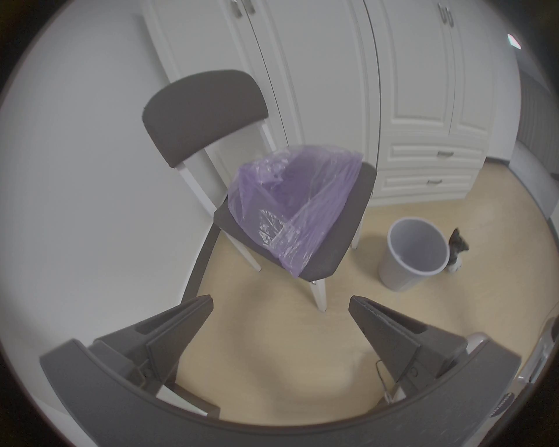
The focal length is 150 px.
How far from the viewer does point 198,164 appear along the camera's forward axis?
0.88m

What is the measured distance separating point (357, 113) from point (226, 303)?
3.368 feet

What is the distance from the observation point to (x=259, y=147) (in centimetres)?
62.9

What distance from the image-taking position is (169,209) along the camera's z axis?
0.66m

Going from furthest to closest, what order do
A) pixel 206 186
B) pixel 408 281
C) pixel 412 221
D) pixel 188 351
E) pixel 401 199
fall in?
pixel 206 186 > pixel 401 199 > pixel 188 351 > pixel 412 221 > pixel 408 281

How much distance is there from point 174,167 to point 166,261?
515mm

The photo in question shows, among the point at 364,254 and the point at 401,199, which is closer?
the point at 364,254

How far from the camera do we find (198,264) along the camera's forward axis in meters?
0.81

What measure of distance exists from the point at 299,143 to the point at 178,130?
0.47 metres

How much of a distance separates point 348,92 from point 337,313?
847 millimetres

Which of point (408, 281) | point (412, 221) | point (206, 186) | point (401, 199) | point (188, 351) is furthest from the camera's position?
point (206, 186)

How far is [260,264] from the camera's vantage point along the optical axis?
77.7 centimetres

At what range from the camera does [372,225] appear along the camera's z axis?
73.6cm

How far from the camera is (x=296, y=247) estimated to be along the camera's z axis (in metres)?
0.22

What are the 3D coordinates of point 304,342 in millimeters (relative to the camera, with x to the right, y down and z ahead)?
(99, 456, 484)

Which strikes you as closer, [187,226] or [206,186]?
[187,226]

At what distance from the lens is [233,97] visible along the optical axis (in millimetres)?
359

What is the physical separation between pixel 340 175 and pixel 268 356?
2.222 ft

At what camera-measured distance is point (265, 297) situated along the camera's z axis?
2.147 ft

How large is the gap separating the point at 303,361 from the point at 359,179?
642 millimetres

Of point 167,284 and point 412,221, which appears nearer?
point 412,221

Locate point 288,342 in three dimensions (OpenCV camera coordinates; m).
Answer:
(0.035, 0.468, 0.499)

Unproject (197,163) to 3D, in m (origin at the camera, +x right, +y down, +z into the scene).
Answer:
(-0.525, -0.391, 0.854)
